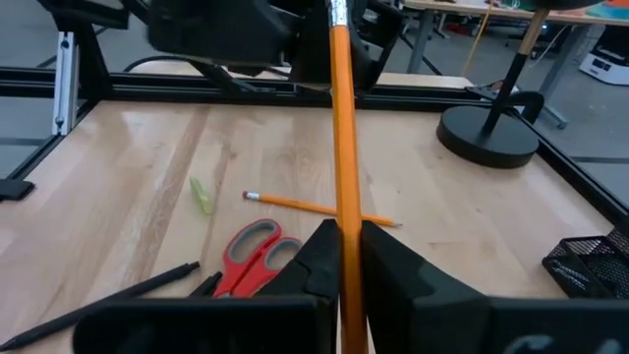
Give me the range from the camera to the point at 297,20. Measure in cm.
~16.3 cm
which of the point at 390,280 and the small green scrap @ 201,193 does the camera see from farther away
the small green scrap @ 201,193
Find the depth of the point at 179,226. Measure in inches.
~13.3 in
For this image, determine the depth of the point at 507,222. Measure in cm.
~38.5 cm
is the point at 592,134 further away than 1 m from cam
yep
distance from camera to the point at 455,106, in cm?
~55.7 cm
